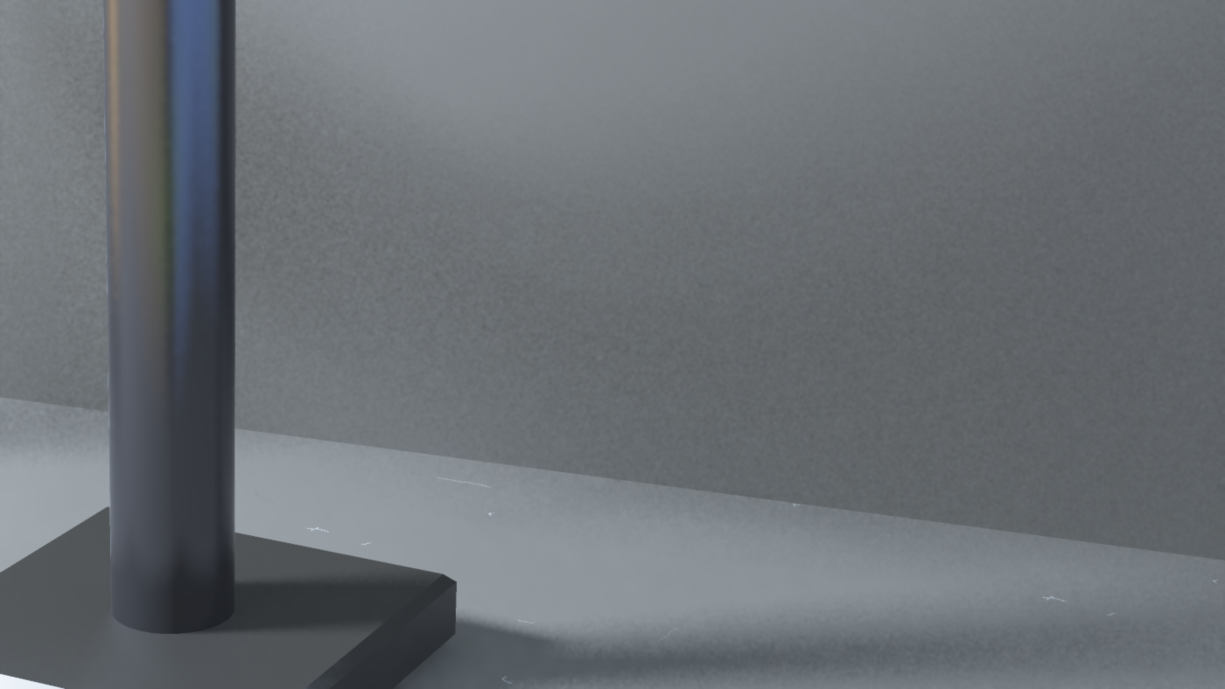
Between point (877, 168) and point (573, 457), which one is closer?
point (877, 168)

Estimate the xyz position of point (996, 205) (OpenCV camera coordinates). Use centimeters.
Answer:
(8.2, -3.0, 58.6)

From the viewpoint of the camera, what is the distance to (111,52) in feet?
1.544

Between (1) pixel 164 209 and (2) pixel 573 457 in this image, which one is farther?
(2) pixel 573 457

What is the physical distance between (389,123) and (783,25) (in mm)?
93

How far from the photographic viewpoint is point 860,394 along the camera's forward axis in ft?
1.988

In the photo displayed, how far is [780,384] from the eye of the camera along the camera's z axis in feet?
2.001

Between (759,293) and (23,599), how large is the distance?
180 mm

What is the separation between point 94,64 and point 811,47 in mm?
166

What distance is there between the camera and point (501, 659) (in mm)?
531

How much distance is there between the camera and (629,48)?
0.596 meters

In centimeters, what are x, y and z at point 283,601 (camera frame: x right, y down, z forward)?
(-6.2, 4.8, 51.6)

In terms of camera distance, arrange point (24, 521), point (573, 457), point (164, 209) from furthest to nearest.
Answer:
1. point (573, 457)
2. point (24, 521)
3. point (164, 209)

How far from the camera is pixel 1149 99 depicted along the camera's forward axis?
1.874 feet

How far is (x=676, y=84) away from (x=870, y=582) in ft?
0.378

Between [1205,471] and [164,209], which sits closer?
[164,209]

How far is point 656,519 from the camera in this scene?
604mm

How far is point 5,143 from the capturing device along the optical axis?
64.0cm

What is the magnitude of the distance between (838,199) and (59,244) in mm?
185

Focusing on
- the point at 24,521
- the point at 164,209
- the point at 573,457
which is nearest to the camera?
the point at 164,209

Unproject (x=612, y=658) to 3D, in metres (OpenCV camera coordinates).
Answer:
(0.000, 0.061, 0.534)

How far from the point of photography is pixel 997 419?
60.0cm
